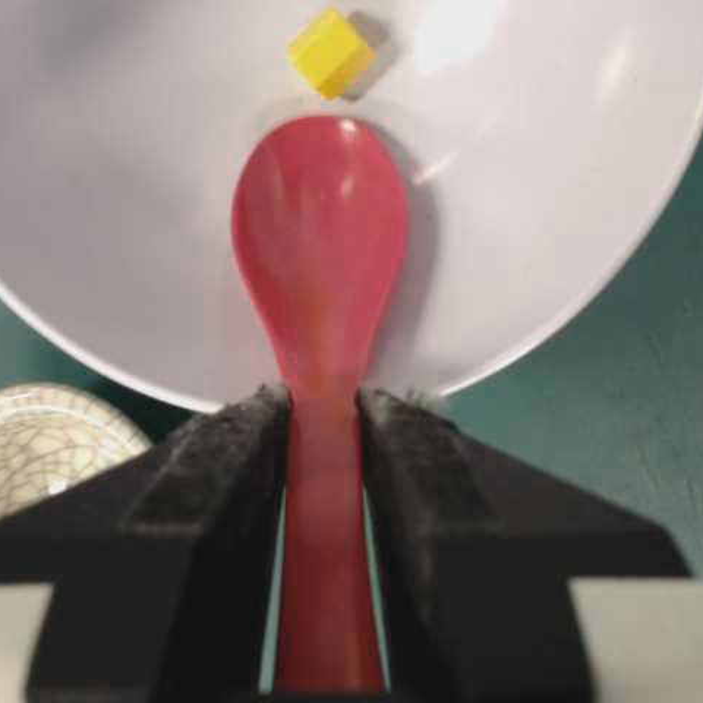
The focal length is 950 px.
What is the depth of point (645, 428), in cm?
25.6
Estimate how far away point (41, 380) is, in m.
0.271
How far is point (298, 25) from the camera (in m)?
0.229
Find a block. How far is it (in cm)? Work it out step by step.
Pixel: (330, 51)
Endpoints: (306, 79), (355, 29)
Size in the image = sqrt((355 - 306)^2 + (79 - 29)^2) = 70 px
Real size: about 1.6 cm
Depth = focal length * real size / size in the image = 950 * 1.6 / 70 = 21.7 cm
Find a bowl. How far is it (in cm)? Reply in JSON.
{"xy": [128, 147], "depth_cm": 22.4}
